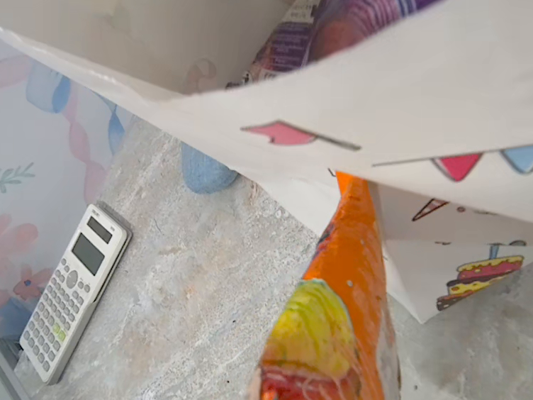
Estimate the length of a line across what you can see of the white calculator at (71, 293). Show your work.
Actual size ~ 16.8 cm
Edges: (35, 366), (112, 215)
Apparent size = sqrt((112 - 35)**2 + (366 - 215)**2) = 169 px
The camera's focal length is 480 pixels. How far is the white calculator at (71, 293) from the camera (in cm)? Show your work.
Distance from the camera = focal length * actual size / apparent size = 480 * 16.8 / 169 = 47.7 cm
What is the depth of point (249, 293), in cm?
38.5
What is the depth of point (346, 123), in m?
0.097
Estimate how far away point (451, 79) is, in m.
0.081
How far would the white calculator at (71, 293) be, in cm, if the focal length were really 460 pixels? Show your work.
Distance from the camera = focal length * actual size / apparent size = 460 * 16.8 / 169 = 45.7 cm
